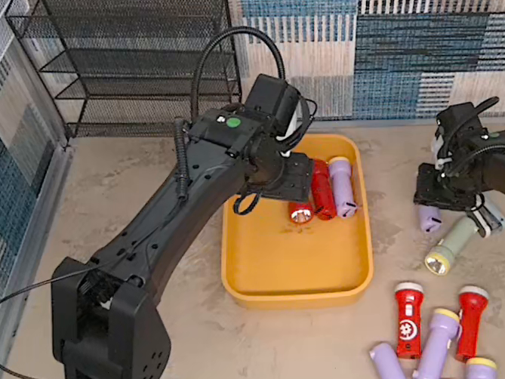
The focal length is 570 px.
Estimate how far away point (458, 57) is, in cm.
114.5
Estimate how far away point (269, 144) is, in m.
0.660
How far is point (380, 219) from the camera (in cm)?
107.2
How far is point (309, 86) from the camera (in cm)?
118.7
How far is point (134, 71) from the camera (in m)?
1.154
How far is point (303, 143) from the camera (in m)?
0.737
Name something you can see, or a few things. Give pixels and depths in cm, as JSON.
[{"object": "red flashlight", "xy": [471, 302], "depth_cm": 92.6}, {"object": "red flashlight white logo", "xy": [408, 297], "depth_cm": 93.4}, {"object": "purple flashlight", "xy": [389, 371], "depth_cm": 86.5}, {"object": "purple flashlight", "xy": [481, 373], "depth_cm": 84.4}, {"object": "black mesh shelf rack", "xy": [124, 49], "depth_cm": 111.4}, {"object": "purple flashlight centre cluster", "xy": [443, 328], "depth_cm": 89.8}]
